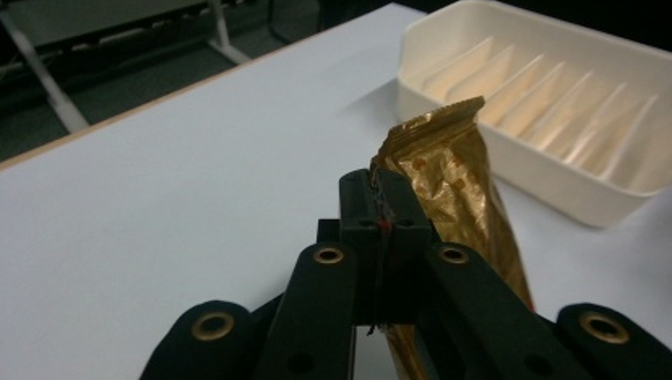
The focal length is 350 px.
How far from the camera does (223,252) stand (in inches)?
10.07

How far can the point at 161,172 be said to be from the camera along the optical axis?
30.9 cm

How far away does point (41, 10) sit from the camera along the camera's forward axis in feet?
4.236

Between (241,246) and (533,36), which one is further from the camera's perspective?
(533,36)

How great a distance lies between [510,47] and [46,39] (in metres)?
1.682

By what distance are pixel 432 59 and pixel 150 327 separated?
34.3 centimetres

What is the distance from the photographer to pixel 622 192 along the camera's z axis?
238mm

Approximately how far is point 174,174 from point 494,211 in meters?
0.274

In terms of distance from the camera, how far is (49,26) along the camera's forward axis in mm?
1329

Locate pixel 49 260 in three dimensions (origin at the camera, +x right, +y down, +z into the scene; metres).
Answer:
(-0.202, 0.050, 0.246)

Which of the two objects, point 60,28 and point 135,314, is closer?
point 135,314

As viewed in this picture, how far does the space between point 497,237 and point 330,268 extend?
73 mm

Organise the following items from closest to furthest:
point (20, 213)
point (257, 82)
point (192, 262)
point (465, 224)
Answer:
point (465, 224) → point (192, 262) → point (20, 213) → point (257, 82)

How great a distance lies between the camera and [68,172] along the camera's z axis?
0.306m

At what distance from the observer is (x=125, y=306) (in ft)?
0.741

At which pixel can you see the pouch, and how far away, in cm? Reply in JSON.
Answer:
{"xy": [456, 181], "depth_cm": 11.6}

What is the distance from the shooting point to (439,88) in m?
0.317

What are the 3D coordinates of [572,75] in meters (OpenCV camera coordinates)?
(0.227, -0.110, 0.334)
